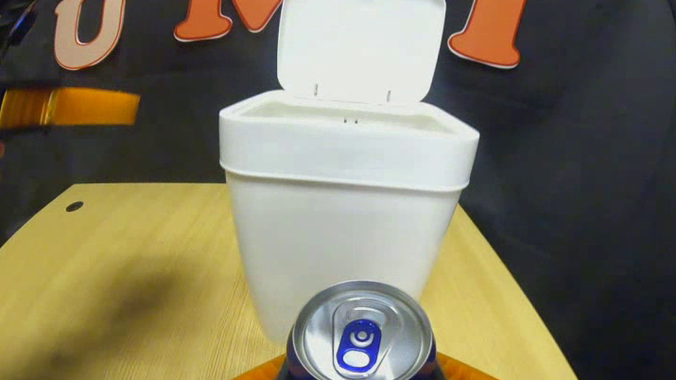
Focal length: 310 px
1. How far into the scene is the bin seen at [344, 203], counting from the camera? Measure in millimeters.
It's 219 mm away.
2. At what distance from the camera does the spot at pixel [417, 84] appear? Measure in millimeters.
Roughly 337 mm from the viewpoint.
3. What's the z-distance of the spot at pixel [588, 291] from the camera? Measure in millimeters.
544 mm, roughly.
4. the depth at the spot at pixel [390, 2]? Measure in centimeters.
Maybe 27.9 cm.
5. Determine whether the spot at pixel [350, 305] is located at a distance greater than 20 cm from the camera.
No
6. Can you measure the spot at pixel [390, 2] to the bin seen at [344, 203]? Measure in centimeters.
Roughly 27.0 cm in a straight line.
